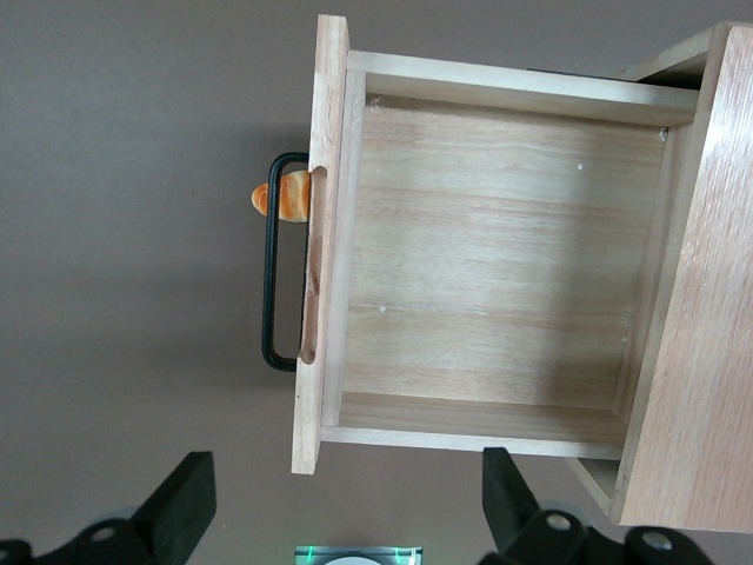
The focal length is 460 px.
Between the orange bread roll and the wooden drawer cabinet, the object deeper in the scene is the orange bread roll.
